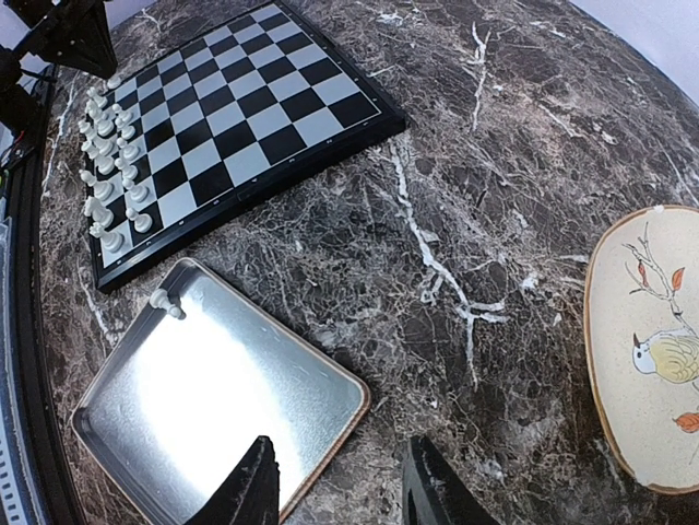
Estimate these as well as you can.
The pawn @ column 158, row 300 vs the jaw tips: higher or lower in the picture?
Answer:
Higher.
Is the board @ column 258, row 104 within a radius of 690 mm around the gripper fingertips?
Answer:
Yes.
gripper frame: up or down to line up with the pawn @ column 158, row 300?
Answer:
down
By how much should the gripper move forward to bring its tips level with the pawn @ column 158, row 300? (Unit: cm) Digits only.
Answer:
15
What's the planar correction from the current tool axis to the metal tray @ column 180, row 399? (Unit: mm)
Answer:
left by 109 / down by 95
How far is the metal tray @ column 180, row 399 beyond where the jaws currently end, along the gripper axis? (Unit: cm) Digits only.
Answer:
10
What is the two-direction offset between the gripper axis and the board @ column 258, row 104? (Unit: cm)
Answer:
left by 7 / up by 8
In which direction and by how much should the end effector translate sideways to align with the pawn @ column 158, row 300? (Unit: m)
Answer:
left by 0.13
